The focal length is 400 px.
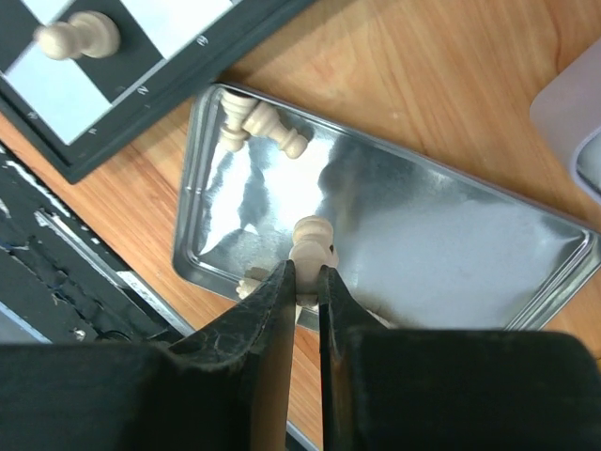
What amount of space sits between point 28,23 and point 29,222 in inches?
5.37

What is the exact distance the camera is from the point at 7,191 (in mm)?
248

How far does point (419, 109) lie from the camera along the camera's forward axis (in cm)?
16.6

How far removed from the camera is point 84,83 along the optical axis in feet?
0.57

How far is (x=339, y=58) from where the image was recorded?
0.535 ft

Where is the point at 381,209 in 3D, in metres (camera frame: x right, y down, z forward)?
(0.040, -0.008, 0.194)

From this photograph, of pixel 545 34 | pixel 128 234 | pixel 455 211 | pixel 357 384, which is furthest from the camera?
pixel 128 234

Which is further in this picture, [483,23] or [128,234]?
[128,234]

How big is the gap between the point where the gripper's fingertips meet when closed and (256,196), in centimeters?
6.9

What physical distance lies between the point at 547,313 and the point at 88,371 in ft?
0.71

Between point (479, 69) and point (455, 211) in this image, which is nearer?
point (479, 69)

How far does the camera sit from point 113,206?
235 millimetres

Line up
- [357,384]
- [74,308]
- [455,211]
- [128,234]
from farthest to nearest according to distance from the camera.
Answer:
[74,308], [128,234], [455,211], [357,384]

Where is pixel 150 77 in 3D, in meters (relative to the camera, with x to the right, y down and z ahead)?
(-0.060, -0.059, 0.164)

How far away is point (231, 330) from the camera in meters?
0.08

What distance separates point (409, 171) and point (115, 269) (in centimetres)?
19.5

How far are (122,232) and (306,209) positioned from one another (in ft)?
0.38

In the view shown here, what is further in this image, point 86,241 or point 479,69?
point 86,241

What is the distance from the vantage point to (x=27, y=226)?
0.26 m

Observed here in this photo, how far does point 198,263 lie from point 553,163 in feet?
0.62

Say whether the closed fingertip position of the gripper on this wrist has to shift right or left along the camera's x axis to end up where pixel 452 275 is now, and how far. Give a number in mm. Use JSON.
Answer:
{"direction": "right", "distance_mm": 77}

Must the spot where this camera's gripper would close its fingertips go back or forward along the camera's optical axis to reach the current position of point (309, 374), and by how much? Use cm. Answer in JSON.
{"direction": "back", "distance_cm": 10.6}

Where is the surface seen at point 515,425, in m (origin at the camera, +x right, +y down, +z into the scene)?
(0.016, 0.015, 0.029)

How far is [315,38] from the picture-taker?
0.528ft

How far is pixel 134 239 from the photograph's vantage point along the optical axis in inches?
9.63

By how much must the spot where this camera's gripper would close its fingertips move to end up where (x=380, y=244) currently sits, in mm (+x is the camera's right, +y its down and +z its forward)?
(39, -7, 56)
